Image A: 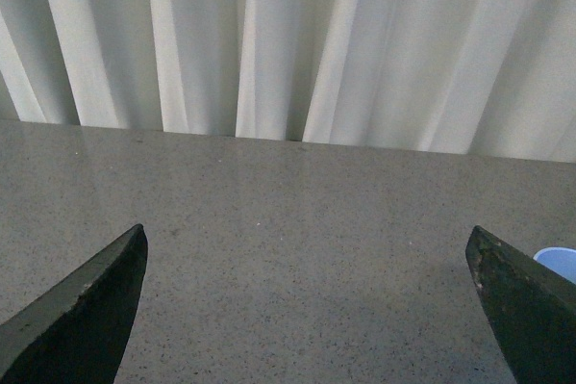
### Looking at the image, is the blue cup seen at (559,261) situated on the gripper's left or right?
right

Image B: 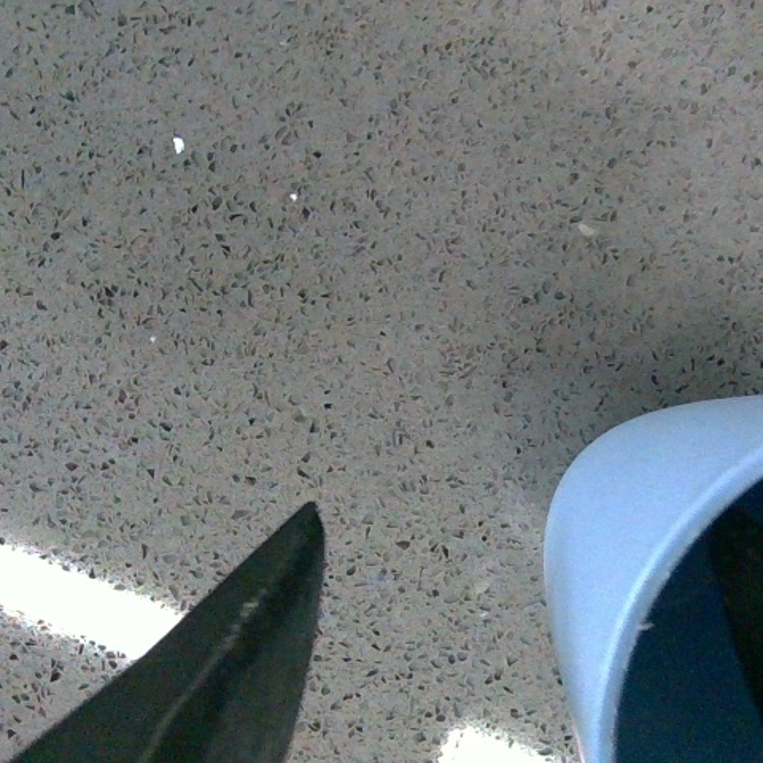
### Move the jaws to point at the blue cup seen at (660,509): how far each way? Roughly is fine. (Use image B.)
right: 15 millimeters, up: 22 millimeters

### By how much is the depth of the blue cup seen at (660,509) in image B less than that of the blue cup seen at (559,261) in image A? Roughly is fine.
255 millimeters

